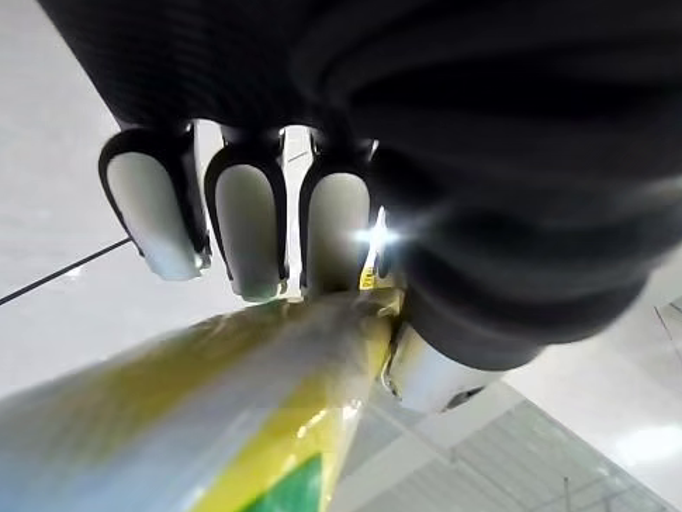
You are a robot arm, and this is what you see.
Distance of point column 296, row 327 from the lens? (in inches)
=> 3.9 inches
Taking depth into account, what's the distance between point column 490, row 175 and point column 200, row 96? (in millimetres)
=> 52 millimetres
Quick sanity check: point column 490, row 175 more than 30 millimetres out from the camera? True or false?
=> true
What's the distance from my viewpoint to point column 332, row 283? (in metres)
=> 0.118 metres
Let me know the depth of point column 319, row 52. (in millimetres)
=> 65 millimetres
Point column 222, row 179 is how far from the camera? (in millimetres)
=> 95 millimetres
